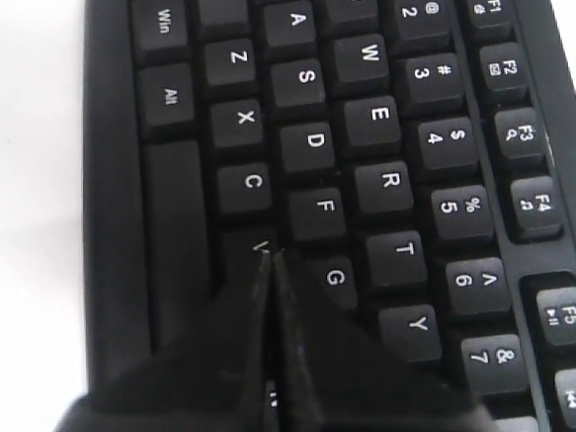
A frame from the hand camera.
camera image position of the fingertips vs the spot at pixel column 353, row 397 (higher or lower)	Higher
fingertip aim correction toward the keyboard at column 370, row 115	Right 28 mm and up 41 mm
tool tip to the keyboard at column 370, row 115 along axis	34 mm
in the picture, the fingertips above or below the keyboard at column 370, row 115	Below
